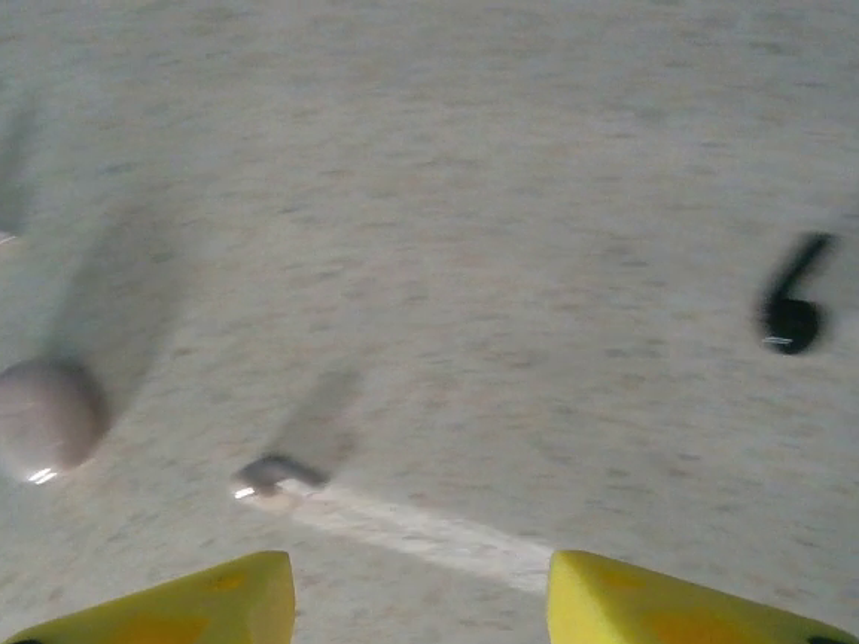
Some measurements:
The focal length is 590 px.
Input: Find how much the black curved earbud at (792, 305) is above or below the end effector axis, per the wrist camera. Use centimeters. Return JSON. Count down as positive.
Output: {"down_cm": -1.6}
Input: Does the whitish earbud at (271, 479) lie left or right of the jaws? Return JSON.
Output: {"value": "left"}
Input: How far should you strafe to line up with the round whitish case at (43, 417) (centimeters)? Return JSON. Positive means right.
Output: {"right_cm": -14.4}
